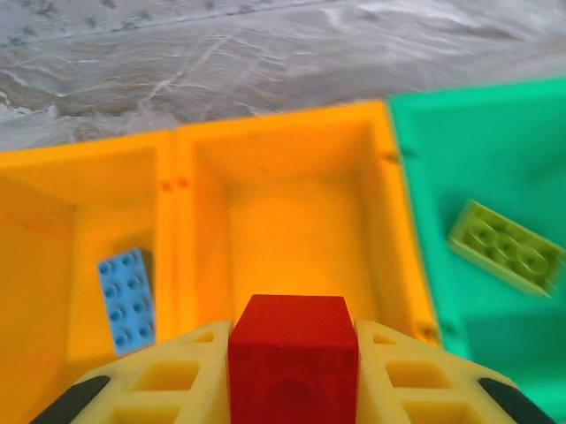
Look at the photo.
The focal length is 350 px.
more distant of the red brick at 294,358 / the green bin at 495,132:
green bin
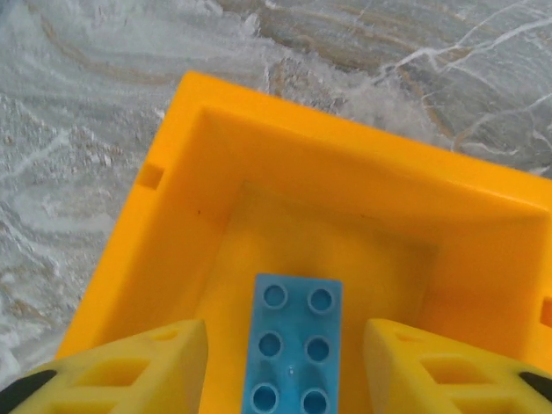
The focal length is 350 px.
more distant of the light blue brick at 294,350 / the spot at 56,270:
spot at 56,270
